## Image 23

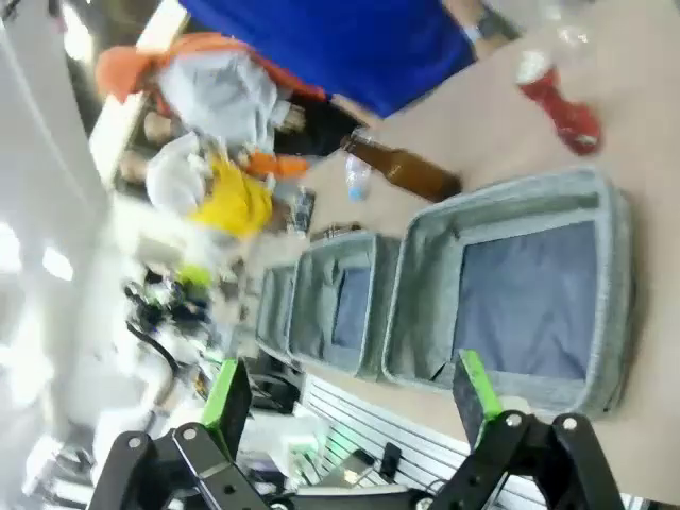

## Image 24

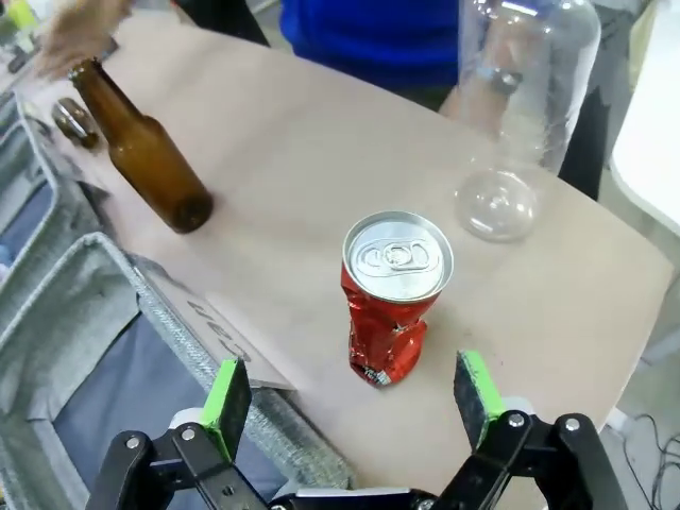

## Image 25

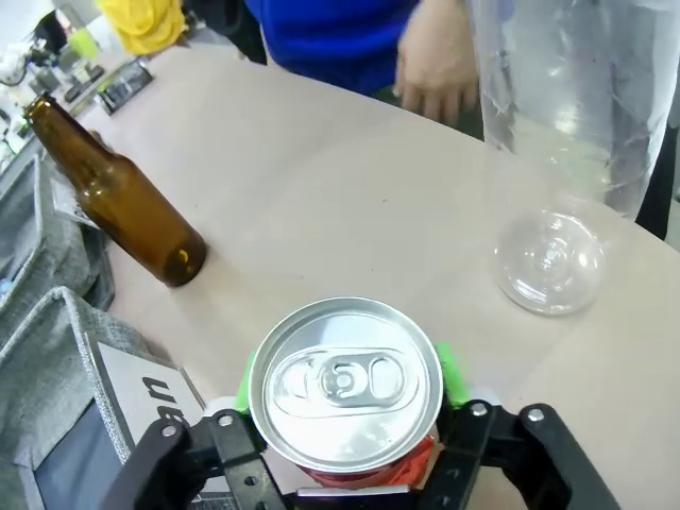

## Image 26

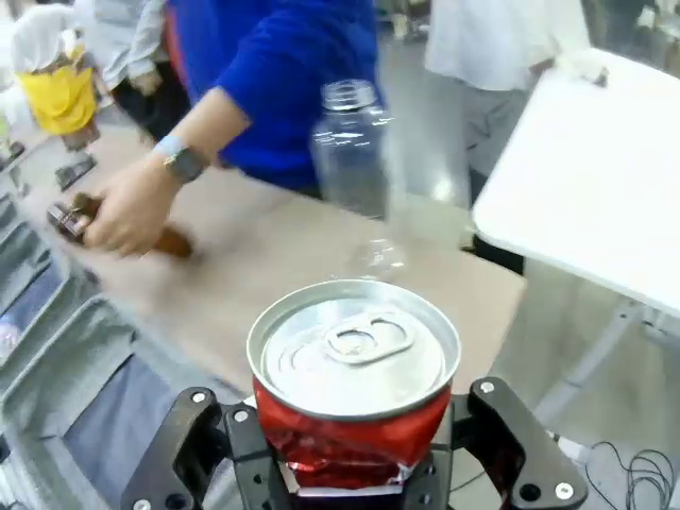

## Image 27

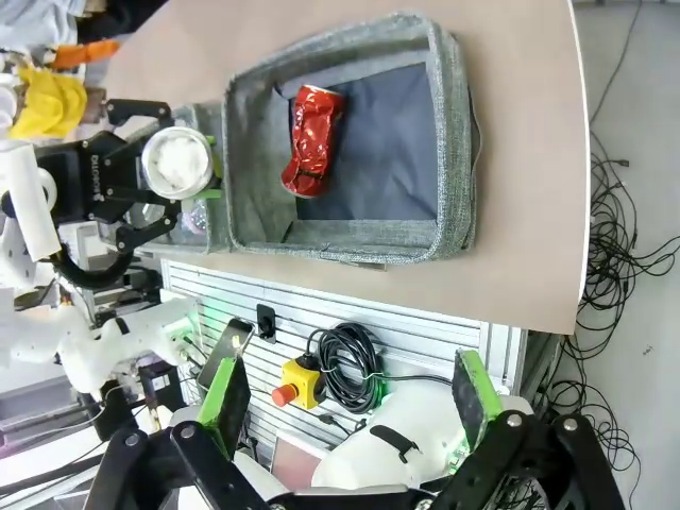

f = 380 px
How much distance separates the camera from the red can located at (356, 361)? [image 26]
about 85 mm
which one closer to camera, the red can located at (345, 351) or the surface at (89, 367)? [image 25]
the red can located at (345, 351)
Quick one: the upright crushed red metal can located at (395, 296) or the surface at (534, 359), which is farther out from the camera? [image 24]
the surface at (534, 359)
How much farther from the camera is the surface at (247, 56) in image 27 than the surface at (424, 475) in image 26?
445 mm
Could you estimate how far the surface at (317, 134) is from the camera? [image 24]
about 395 mm
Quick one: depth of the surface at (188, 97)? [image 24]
about 481 mm
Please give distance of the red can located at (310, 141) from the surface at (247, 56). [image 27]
about 238 mm
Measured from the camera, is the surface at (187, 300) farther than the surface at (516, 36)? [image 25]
yes
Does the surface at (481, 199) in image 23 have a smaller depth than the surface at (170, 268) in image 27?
yes
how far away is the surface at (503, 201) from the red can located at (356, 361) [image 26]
about 518 mm
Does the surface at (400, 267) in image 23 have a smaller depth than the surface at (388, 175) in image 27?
no
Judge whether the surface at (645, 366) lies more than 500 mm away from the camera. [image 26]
yes
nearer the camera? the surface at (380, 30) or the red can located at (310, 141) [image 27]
the surface at (380, 30)
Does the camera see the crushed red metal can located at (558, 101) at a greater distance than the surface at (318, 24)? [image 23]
no
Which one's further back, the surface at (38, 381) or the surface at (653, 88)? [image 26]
the surface at (653, 88)
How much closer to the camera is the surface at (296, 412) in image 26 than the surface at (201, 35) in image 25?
3110 mm
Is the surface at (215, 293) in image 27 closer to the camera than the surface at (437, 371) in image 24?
no
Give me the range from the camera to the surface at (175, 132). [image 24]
about 446 mm
